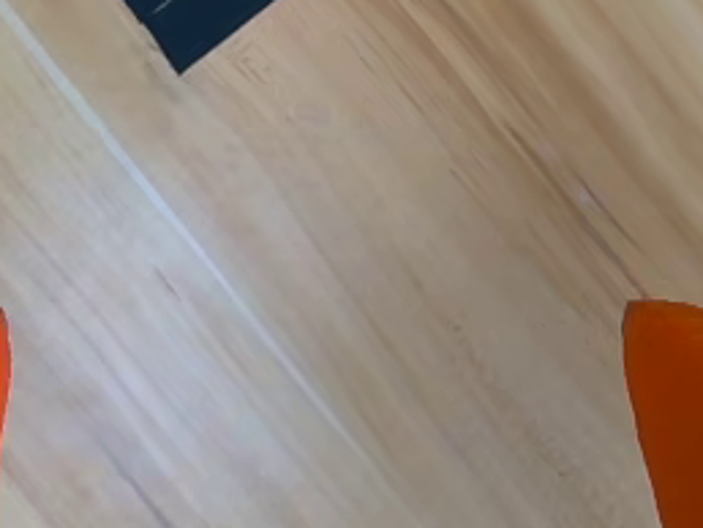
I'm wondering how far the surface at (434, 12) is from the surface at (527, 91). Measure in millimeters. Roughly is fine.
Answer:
37 mm
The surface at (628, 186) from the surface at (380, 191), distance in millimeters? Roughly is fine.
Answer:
75 mm
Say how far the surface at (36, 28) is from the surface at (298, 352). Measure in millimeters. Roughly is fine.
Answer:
128 mm
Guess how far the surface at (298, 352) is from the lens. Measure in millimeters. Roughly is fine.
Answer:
327 mm
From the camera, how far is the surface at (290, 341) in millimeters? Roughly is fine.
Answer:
327 mm
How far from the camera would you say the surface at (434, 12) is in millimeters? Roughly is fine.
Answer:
327 mm
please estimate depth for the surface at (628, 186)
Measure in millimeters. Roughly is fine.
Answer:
329 mm
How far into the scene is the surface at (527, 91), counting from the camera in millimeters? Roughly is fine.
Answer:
328 mm
